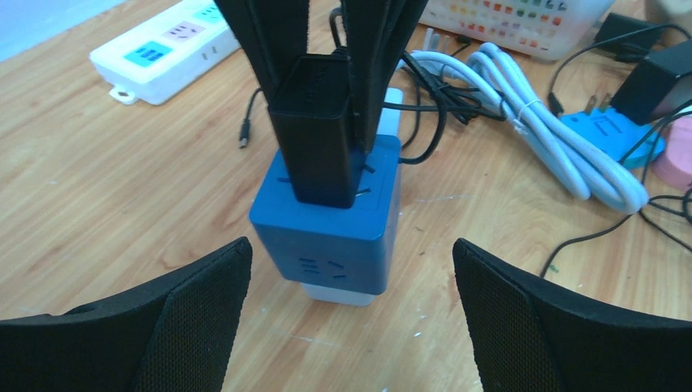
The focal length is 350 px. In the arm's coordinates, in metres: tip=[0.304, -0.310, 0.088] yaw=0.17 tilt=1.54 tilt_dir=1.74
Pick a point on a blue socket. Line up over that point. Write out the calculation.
Blue socket: at (326, 237)
Spot straight below the gripper: (350, 243)
Gap right in the image ≈ -0.009 m
Gap up in the image ≈ -0.004 m
Image right, in the arm's axes = (cos(yaw), sin(yaw)) = (cos(0.17), sin(0.17)) = (0.986, 0.169)
Image up, in the arm's axes = (-sin(yaw), cos(yaw)) = (-0.169, 0.986)
Move = gap right × image right + gap up × image up = -0.009 × (0.986, 0.169) + (-0.004) × (-0.169, 0.986) = (-0.008, -0.005) m
Goal = tip + move = (0.304, -0.310) + (-0.008, -0.005) = (0.296, -0.315) m
Length of the move = √((-0.008)² + (-0.005)²) = 0.009 m
Lined up before moving (within 0.02 m)? 0.009 < 0.02, so yes
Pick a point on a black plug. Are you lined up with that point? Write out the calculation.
Black plug: at (314, 131)
Spot straight below the gripper: (350, 243)
Gap right in the image ≈ -0.009 m
Gap up in the image ≈ 0.011 m
Image right, in the arm's axes = (cos(yaw), sin(yaw)) = (cos(0.17), sin(0.17)) = (0.986, 0.169)
Image up, in the arm's axes = (-sin(yaw), cos(yaw)) = (-0.169, 0.986)
Move = gap right × image right + gap up × image up = -0.009 × (0.986, 0.169) + 0.011 × (-0.169, 0.986) = (-0.011, 0.009) m
Goal = tip + move = (0.304, -0.310) + (-0.011, 0.009) = (0.293, -0.301) m
Length of the move = √((-0.011)² + 0.009²) = 0.014 m
Lined up (within 0.02 m)? 0.014 < 0.02, so yes
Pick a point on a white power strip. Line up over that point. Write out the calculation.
White power strip: at (158, 53)
Spot straight below the gripper: (350, 243)
Gap right in the image ≈ -0.182 m
Gap up in the image ≈ 0.220 m
Image right, in the arm's axes = (cos(yaw), sin(yaw)) = (cos(0.17), sin(0.17)) = (0.986, 0.169)
Image up, in the arm's axes = (-sin(yaw), cos(yaw)) = (-0.169, 0.986)
Move = gap right × image right + gap up × image up = -0.182 × (0.986, 0.169) + 0.220 × (-0.169, 0.986) = (-0.217, 0.186) m
Goal = tip + move = (0.304, -0.310) + (-0.217, 0.186) = (0.087, -0.124) m
Length of the move = √((-0.217)² + 0.186²) = 0.286 m
Lined up before moving (within 0.02 m)? 0.286 ≥ 0.02, so no
